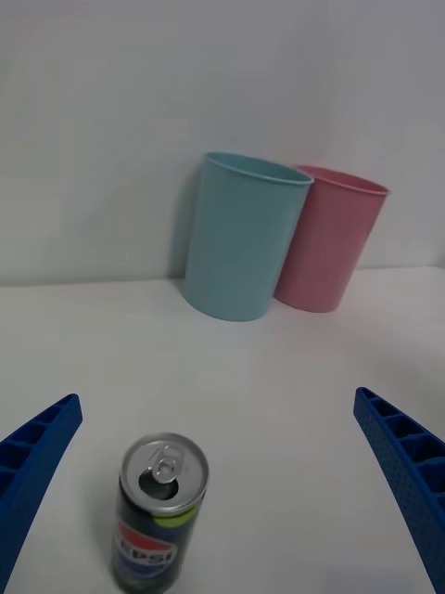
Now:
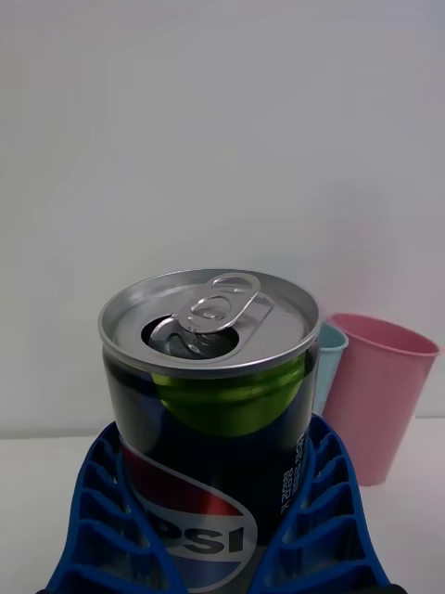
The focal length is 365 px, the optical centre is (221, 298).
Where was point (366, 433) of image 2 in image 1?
[324, 266]
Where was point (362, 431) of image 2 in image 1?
[320, 264]
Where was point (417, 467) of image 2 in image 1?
[362, 300]
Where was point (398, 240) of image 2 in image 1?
[359, 89]
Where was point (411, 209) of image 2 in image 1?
[374, 53]
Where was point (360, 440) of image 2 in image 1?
[319, 273]
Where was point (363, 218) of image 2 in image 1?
[329, 62]
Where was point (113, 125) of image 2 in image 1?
out of view
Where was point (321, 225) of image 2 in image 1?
[288, 67]
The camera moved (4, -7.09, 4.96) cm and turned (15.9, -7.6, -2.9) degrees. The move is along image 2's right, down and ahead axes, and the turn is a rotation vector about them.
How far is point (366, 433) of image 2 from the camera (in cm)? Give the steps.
Same point in image 1: (324, 266)
Lens distortion: small
Without the rotation = (324, 266) rotated by (-15.9, 7.6, 2.9) degrees = (380, 376)
Disparity in y = 376 - 433 = -57 px
Pixels from centre = 376 - 298 = 78 px
Depth = (focal length * move down - pixels from centre * move ahead) / disparity = (365 * (-7.09) - 78 * 4.96) / (-57) = (-2587.85 - 386.88) / (-57) = -2974.73 / (-57) = 52.2 cm
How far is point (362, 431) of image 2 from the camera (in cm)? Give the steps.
Same point in image 1: (320, 264)
Lens distortion: small
Without the rotation = (320, 264) rotated by (-15.9, 7.6, 2.9) degrees = (376, 374)
Disparity in y = 374 - 431 = -57 px
Pixels from centre = 374 - 298 = 76 px
Depth = (focal length * move down - pixels from centre * move ahead) / disparity = (365 * (-7.09) - 76 * 4.96) / (-57) = (-2587.85 - 376.96) / (-57) = -2964.81 / (-57) = 52.0 cm
